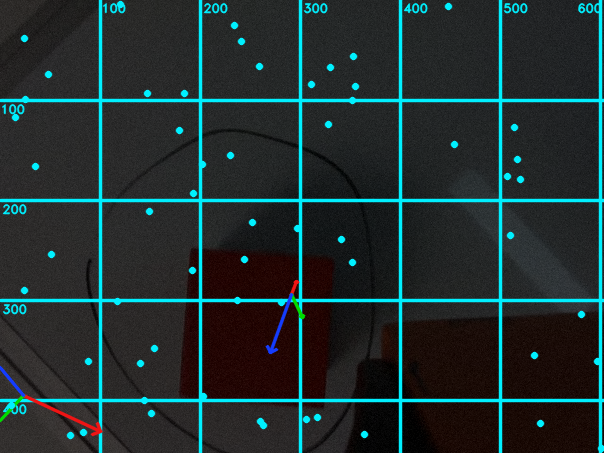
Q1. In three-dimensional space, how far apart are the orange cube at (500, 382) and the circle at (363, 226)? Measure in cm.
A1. 14.6 centimeters

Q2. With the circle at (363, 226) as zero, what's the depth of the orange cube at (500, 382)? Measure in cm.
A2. -14.2 centimeters

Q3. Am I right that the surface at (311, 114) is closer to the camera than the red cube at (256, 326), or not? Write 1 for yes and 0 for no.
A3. 0

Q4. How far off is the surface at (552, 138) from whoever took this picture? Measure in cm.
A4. 25.6 centimeters

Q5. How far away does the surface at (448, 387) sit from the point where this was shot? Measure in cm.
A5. 11.2 centimeters

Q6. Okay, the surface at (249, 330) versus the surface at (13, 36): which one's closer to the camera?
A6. the surface at (249, 330)

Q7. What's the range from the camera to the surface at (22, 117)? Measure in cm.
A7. 25.6 centimeters

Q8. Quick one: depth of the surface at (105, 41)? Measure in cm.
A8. 25.8 centimeters

